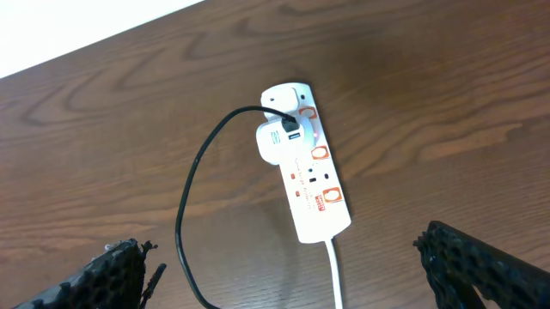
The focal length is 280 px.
From where the camera sits, does pixel (328, 33) lie nearer than pixel (76, 87)? yes
is the camera less than 1000 mm away from pixel (246, 61) yes
Pixel (137, 180) and pixel (339, 239): which is further from the camera? pixel (137, 180)
